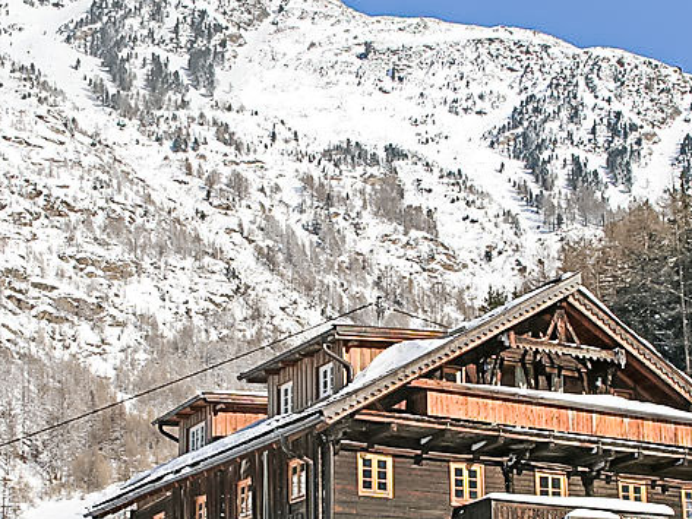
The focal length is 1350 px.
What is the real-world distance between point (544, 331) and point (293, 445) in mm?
7548

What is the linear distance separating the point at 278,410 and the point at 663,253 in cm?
4596

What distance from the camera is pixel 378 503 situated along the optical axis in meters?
31.8

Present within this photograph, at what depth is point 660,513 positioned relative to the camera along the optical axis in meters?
32.8

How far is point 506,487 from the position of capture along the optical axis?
33.6 meters

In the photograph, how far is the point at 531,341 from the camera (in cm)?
3467

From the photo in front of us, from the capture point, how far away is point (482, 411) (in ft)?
105

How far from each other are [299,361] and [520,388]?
624 cm

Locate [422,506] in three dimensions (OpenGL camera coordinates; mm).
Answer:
(1826, -5930, -32152)

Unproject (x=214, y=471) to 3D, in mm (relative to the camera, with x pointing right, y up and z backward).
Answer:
(-3588, -5780, -36490)

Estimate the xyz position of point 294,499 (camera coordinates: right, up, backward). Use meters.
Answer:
(-1.25, -5.86, -32.71)

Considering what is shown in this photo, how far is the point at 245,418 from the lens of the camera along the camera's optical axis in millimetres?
40721

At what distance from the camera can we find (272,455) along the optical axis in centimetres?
3385

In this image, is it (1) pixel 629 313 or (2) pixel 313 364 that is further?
(1) pixel 629 313

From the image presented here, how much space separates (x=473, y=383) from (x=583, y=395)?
125 inches

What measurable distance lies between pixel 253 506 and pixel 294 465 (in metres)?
2.23

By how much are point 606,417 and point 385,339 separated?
598cm

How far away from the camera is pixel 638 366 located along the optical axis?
36255 mm

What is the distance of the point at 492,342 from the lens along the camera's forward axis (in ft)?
113

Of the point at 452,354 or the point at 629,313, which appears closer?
the point at 452,354

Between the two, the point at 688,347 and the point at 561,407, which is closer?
the point at 561,407
